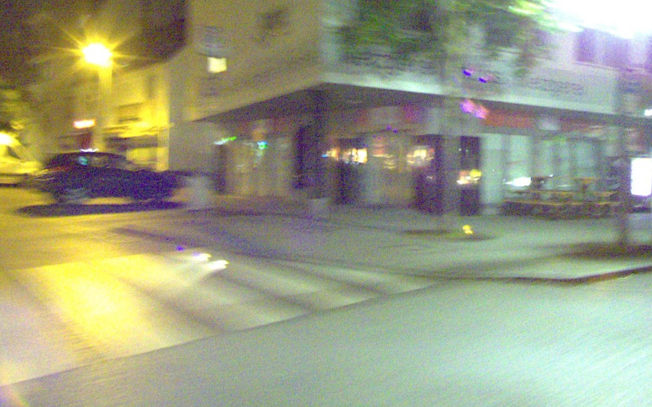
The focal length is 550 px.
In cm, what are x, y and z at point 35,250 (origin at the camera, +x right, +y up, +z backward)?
(-455, -69, -875)

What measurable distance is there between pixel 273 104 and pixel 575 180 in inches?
415

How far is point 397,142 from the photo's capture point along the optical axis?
16.4 meters

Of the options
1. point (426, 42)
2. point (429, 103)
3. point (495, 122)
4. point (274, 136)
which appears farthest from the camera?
point (274, 136)

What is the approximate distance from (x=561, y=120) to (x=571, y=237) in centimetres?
863

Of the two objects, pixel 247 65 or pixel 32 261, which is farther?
pixel 247 65

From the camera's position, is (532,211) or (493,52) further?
(532,211)

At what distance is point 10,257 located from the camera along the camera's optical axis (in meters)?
8.09

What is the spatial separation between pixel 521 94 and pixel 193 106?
491 inches

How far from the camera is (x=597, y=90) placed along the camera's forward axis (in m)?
17.1

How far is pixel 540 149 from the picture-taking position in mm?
17360

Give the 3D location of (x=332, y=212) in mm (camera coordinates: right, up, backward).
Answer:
(186, -219, -14696)

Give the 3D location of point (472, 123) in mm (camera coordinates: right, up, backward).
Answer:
(4254, 2240, -15828)

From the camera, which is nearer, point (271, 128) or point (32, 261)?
point (32, 261)

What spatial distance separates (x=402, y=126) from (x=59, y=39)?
101 feet

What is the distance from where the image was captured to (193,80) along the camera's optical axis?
21.5 metres

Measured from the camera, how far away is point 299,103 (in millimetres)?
16675

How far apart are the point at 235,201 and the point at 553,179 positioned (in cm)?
1064

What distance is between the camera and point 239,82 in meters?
17.2

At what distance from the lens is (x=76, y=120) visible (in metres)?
34.3

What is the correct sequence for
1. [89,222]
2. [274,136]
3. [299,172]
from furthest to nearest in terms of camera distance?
[274,136]
[299,172]
[89,222]

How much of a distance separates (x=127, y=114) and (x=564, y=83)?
2177cm

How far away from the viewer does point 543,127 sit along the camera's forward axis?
1739 cm
